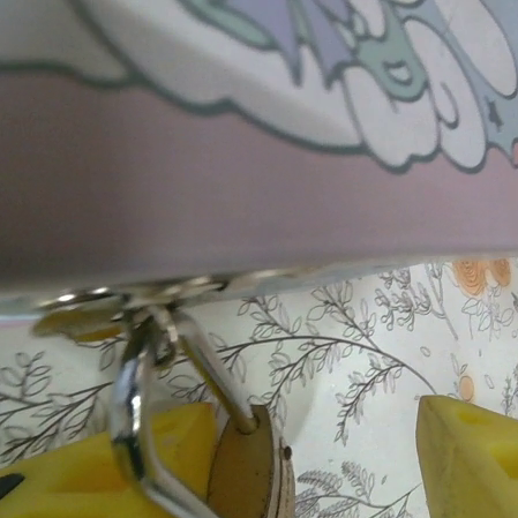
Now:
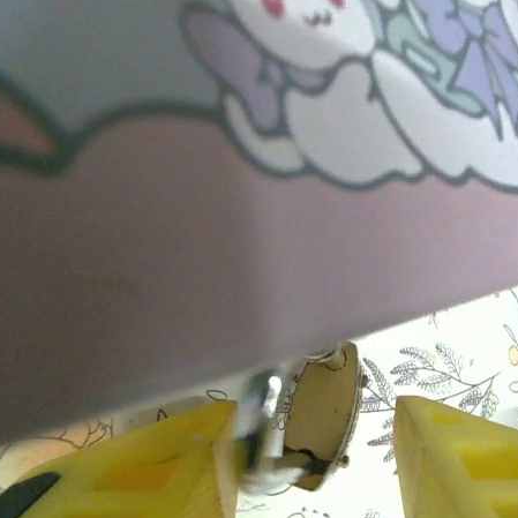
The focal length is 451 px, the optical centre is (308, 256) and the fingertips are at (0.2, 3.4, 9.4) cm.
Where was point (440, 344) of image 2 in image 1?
[347, 463]
